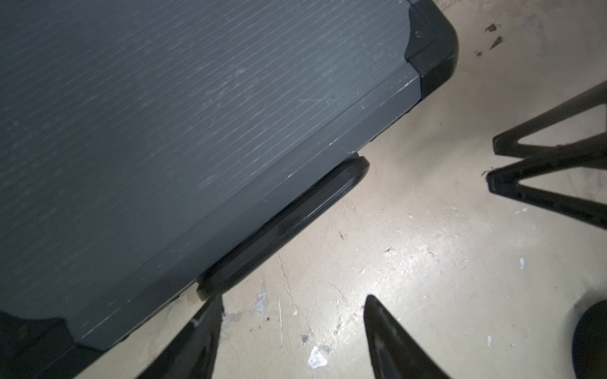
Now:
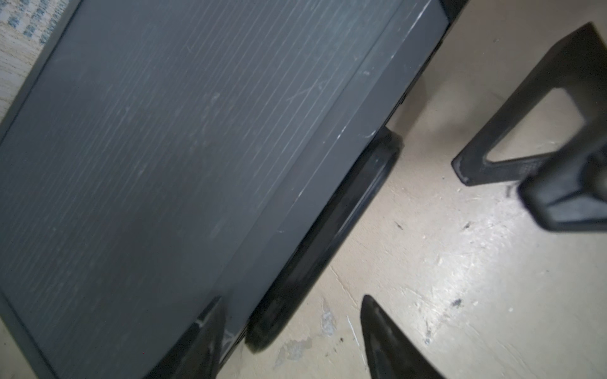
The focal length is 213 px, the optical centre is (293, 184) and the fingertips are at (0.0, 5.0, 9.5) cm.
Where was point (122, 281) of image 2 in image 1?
[90, 199]
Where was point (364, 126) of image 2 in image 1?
[349, 145]
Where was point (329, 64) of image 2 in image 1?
[338, 88]
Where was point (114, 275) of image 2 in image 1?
[82, 192]
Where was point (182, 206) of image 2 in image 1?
[179, 150]
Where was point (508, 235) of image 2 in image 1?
[412, 264]
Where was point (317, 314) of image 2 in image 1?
[253, 292]
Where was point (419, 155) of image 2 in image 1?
[371, 186]
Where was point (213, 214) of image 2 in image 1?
[208, 168]
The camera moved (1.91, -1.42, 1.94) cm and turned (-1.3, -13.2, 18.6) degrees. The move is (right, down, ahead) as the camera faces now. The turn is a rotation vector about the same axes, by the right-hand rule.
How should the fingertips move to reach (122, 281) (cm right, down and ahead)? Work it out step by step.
Same point in image 1: (90, 199)
Lens distortion: small
Without the rotation = (90, 199) rotated by (1.3, 13.2, -18.6) degrees = (179, 239)
Shift in x = 179 − 122 = 57 px
Pixels from centre = 179 − 293 = -114 px
Depth = (focal length × move right − pixels from centre × move ahead) ÷ shift = (213 × 1.91 − (-114) × 1.94) ÷ 57 = (406.83 − (-221.16)) ÷ 57 = 627.99 ÷ 57 = 11.0 cm
Right of the camera ≈ -8.9 cm
Down from the camera ≈ 4.7 cm
From the fingertips = (right, down, depth) − fingertips = (-8.9, 4.7, 11.0) − (0.0, 5.0, 9.5) = (-8.9, -0.3, 1.5) cm
Between the fingers? no
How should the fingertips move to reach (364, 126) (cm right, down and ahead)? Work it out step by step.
Same point in image 1: (349, 145)
Lens distortion: small
Without the rotation = (349, 145) rotated by (1.3, 13.2, -18.6) degrees = (387, 111)
Shift in x = 387 − 364 = 23 px
Pixels from centre = 387 − 293 = 94 px
Depth = (focal length × move right − pixels from centre × move ahead) ÷ shift = (213 × 1.91 − 94 × 1.94) ÷ 23 = (406.83 − 182.36) ÷ 23 = 224.47 ÷ 23 = 9.8 cm
Right of the camera ≈ 3.3 cm
Down from the camera ≈ -2.5 cm
From the fingertips = (right, down, depth) − fingertips = (3.3, -2.5, 9.8) − (0.0, 5.0, 9.5) = (3.3, -7.5, 0.3) cm
Between the fingers? no
